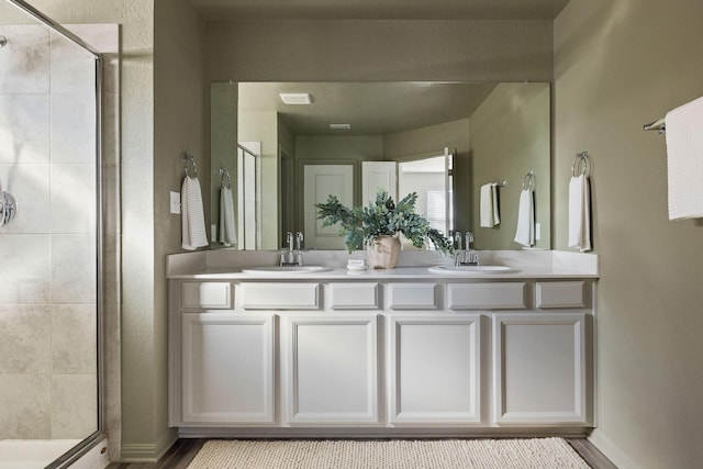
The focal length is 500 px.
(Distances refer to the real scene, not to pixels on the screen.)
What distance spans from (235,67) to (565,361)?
239 centimetres

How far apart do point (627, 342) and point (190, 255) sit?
7.01 ft

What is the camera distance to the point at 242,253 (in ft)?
9.71

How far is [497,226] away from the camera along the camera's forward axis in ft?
9.60

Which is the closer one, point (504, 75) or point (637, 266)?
point (637, 266)

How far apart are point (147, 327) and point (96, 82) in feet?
3.70

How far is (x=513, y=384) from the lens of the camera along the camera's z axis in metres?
2.40

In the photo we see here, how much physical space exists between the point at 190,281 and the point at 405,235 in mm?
1166

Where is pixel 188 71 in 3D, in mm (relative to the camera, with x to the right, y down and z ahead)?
(-872, -869, 2662)

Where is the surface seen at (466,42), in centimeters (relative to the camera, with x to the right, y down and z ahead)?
(67, -112, 290)

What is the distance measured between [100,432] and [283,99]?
77.4 inches

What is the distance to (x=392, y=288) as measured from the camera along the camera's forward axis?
241 cm

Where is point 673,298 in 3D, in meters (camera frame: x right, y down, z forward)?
(1.17, 0.23, 1.81)

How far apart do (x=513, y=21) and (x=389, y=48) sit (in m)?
0.73

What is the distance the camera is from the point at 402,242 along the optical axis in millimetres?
2959

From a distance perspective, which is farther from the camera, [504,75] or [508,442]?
[504,75]

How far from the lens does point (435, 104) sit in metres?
2.93

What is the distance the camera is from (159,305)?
233cm

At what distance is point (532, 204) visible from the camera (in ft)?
9.50

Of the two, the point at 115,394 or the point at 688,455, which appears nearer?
the point at 688,455

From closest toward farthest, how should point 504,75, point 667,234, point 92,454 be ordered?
1. point 667,234
2. point 92,454
3. point 504,75

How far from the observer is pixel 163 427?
7.76ft

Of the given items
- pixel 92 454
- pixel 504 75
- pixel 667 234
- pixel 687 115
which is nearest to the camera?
pixel 687 115
